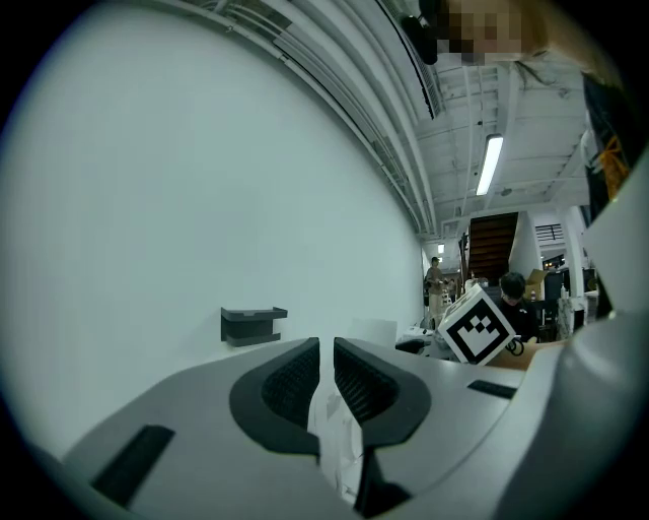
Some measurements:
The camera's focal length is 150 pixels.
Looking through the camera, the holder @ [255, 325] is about 416 mm away.
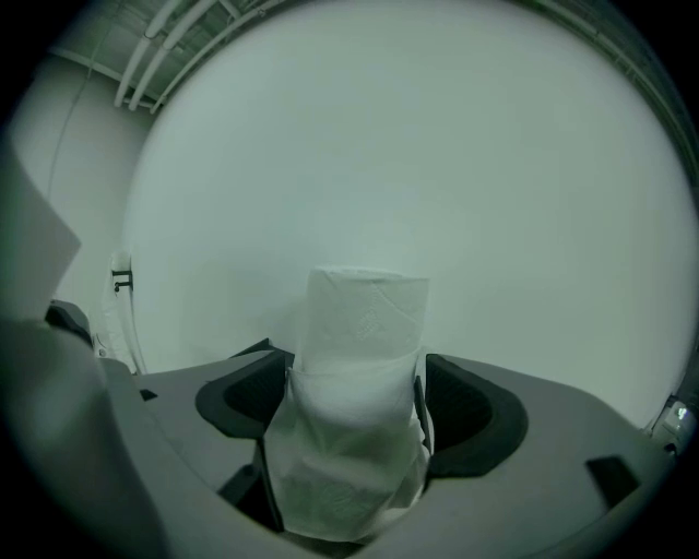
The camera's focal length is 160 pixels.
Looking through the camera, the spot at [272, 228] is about 178 mm away.
